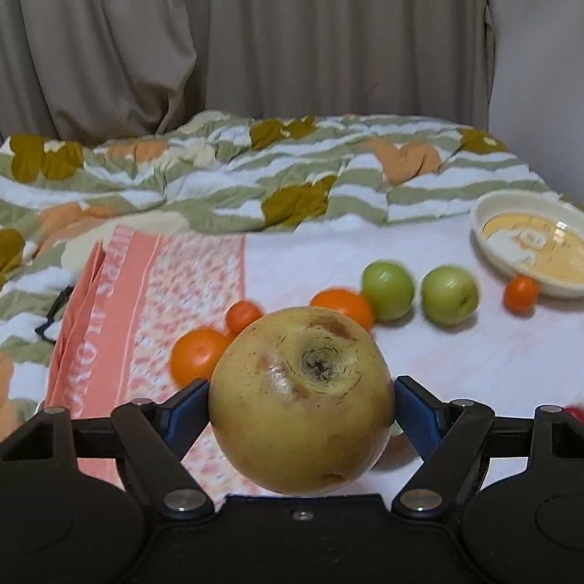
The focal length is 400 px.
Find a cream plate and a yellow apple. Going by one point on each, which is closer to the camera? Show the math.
Cream plate: at (527, 233), depth ≈ 45.3 cm
Yellow apple: at (300, 388), depth ≈ 11.8 cm
Depths: 11.8 < 45.3
Closer to the camera: yellow apple
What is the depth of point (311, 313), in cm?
13.8
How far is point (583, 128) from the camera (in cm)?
87.3
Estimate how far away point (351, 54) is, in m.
1.279
